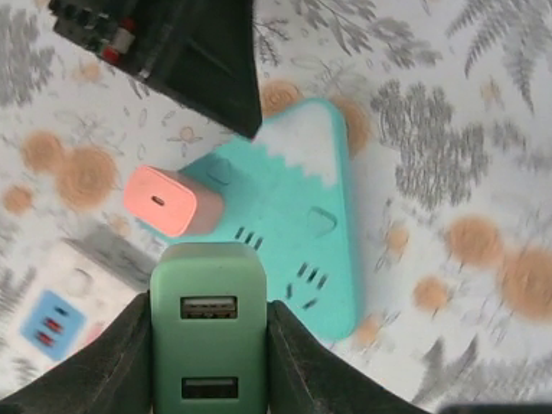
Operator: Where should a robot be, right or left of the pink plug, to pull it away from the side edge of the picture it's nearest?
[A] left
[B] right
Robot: [B]
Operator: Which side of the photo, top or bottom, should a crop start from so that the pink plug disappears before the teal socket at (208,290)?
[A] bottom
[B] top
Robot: [B]
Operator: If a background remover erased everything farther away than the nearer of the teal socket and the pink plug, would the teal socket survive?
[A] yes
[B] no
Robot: [A]
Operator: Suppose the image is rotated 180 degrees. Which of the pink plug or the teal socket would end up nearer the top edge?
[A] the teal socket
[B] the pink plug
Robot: [A]
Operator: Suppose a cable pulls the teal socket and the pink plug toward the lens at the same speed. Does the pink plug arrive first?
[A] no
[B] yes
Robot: [A]
